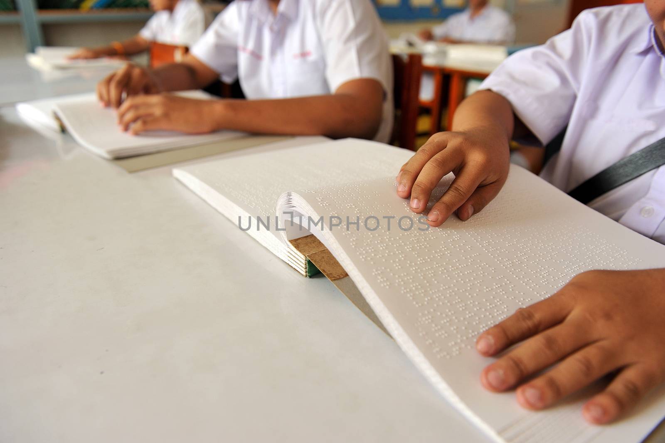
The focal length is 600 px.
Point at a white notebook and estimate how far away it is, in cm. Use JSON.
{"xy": [108, 128], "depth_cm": 91.6}
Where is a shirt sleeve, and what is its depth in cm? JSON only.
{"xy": [544, 80], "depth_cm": 78.8}
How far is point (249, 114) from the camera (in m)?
0.896
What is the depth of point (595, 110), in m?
0.766
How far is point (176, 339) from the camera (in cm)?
49.3
